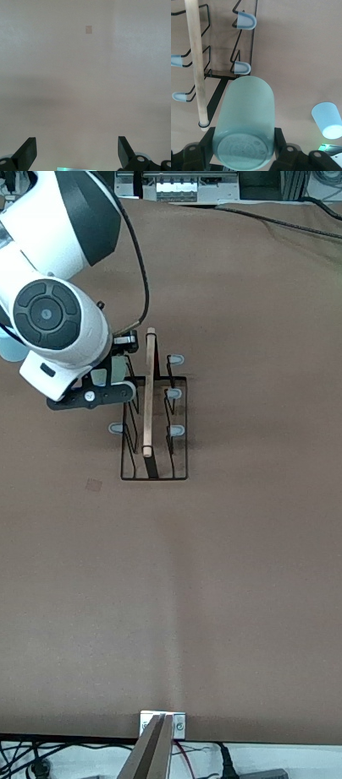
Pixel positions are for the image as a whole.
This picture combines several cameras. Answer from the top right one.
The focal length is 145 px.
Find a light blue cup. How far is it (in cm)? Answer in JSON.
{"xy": [328, 120], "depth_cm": 38.6}
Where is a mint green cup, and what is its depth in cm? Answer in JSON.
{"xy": [246, 118], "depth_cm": 13.2}
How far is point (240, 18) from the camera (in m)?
0.179
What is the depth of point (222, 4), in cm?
30.7
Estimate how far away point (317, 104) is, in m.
0.437
